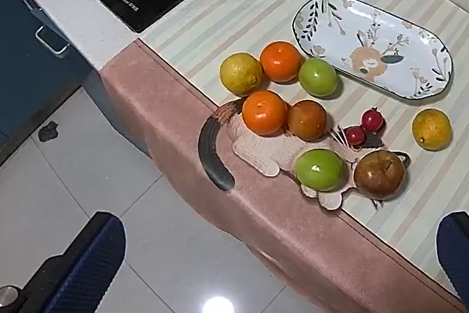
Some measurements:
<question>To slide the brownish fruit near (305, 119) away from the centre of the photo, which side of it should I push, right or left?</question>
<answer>Left.</answer>
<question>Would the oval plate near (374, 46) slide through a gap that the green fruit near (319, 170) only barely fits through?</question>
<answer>No.</answer>
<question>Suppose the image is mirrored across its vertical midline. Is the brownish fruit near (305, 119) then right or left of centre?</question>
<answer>Left.</answer>
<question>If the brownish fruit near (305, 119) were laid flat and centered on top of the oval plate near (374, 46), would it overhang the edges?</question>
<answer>No.</answer>
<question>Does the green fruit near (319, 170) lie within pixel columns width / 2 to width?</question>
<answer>Yes.</answer>
